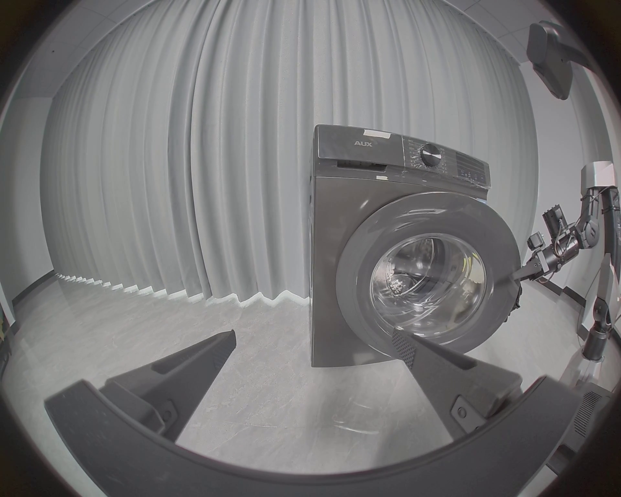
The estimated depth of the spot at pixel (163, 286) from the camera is 101.7 centimetres.
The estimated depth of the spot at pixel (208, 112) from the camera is 67.4 centimetres.
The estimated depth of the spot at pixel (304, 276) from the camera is 101.5 centimetres.
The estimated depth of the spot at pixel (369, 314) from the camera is 49.8 centimetres.
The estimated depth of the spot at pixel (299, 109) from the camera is 70.4 centimetres.
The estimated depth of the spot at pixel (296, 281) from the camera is 104.3 centimetres.
